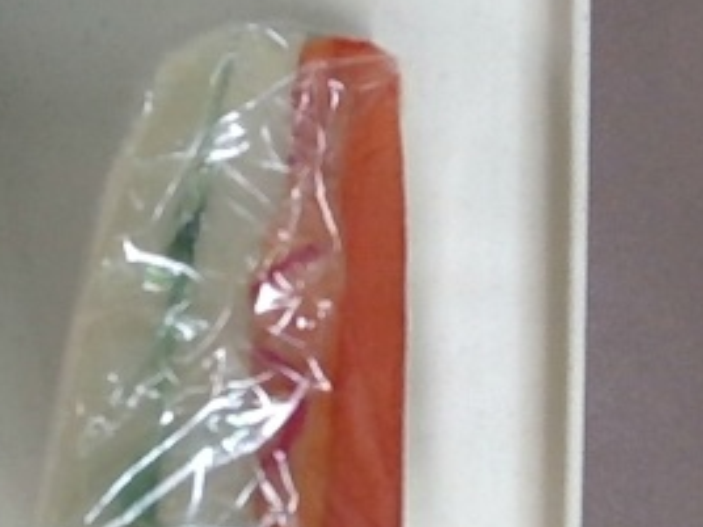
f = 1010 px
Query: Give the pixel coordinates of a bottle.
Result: I can't find the bottle in this picture.
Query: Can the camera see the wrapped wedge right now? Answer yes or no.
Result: Yes
